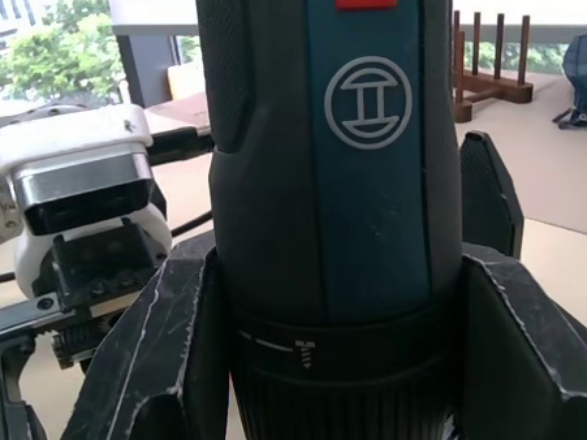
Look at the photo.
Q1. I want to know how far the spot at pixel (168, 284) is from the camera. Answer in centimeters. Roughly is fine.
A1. The spot at pixel (168, 284) appears at a camera distance of 7 centimeters.

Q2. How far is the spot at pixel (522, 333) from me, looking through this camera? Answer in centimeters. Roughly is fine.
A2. Relative to the camera, the spot at pixel (522, 333) sits at a depth of 6 centimeters.

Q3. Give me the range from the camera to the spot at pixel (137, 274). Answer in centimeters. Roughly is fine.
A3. The estimated depth of the spot at pixel (137, 274) from the camera is 19 centimeters.

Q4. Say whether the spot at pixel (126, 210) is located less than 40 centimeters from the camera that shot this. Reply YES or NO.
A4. YES

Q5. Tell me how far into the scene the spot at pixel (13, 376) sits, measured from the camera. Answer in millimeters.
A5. Measured from the camera, the spot at pixel (13, 376) is 168 millimeters away.

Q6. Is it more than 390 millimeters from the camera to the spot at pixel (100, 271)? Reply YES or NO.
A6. NO

